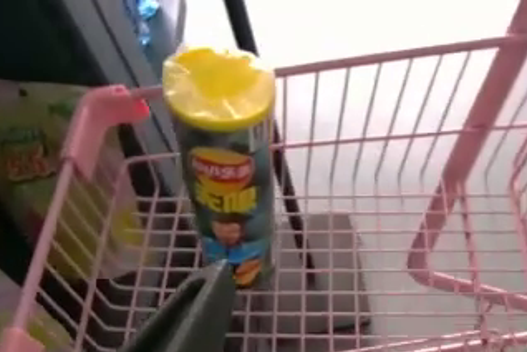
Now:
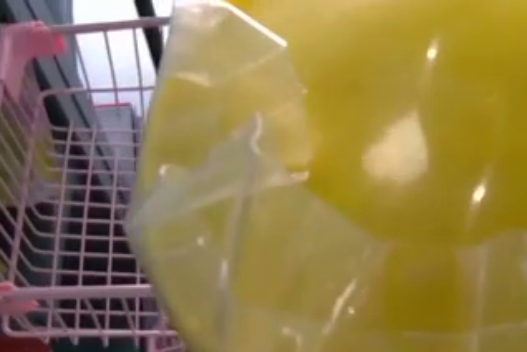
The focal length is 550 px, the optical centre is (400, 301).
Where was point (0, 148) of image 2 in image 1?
[66, 235]
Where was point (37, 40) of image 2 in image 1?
[117, 107]
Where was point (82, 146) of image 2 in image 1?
[166, 217]
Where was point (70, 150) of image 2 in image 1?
[153, 222]
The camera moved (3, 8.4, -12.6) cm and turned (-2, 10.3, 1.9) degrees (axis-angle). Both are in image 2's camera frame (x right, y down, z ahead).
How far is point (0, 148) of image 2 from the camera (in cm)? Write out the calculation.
Match in image 1: (66, 235)
Lens distortion: small
Without the rotation = (66, 235) rotated by (2, -10.3, -1.9) degrees = (-93, 219)
Disparity in x = -93 - 0 = -93 px
Pixels from centre = -93 - 400 = -493 px
Depth = (focal length * move right - pixels from centre * move ahead) / disparity = (550 * 3 - (-493) * (-12.6)) / (-93) = (1650 - 6211.8) / (-93) = -4561.8 / (-93) = 49.1 cm
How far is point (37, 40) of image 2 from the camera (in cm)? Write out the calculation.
Match in image 1: (117, 107)
Lens distortion: small
Without the rotation = (117, 107) rotated by (2, -10.3, -1.9) degrees = (-36, 72)
Disparity in x = -36 - 37 = -73 px
Pixels from centre = -36 - 400 = -436 px
Depth = (focal length * move right - pixels from centre * move ahead) / disparity = (550 * 3 - (-436) * (-12.6)) / (-73) = (1650 - 5493.6) / (-73) = -3843.6 / (-73) = 52.7 cm
